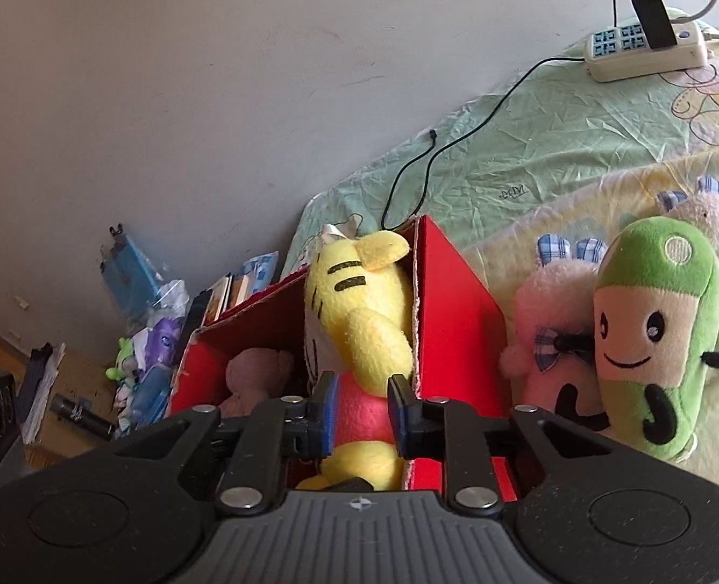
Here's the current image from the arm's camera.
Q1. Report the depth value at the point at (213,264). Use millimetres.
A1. Its depth is about 948 mm.

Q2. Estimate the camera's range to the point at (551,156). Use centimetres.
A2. That's 37.8 cm.

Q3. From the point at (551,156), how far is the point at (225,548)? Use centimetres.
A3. approx 44.0 cm

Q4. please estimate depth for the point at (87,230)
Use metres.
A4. The depth is 0.899 m.

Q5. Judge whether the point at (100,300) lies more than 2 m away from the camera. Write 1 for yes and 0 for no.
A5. 0

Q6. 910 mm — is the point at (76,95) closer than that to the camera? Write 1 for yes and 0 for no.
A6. 1

